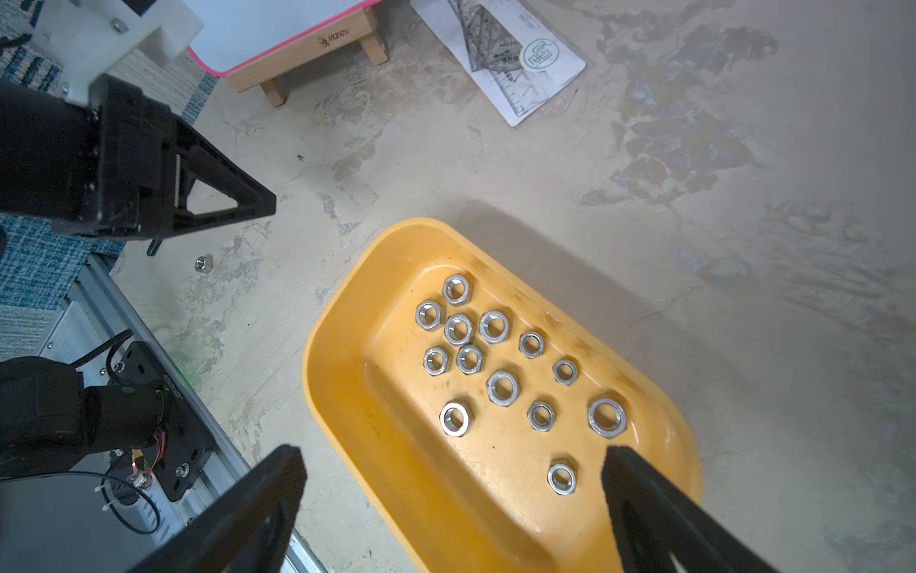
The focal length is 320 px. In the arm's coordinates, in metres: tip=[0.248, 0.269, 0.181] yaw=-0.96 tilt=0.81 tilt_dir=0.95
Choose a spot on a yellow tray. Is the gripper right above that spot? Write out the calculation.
Yellow tray: at (463, 496)
Spot straight below the gripper: (525, 418)
Gap right in the picture ≈ -0.050 m
Gap up in the picture ≈ -0.054 m
Picture right, in the arm's axes = (cos(yaw), sin(yaw)) = (cos(-0.96), sin(-0.96)) = (0.574, -0.819)
Picture up, in the arm's axes = (-sin(yaw), cos(yaw)) = (0.819, 0.574)
Move = gap right · picture right + gap up · picture up = -0.050 · (0.574, -0.819) + (-0.054) · (0.819, 0.574) = (-0.073, 0.010) m
Goal = tip + move = (0.248, 0.269) + (-0.073, 0.010) = (0.175, 0.279) m
Distance to move = √((-0.073)² + 0.010²) = 0.074 m
Lined up (within 0.02 m)? 0.074 ≥ 0.02, so no
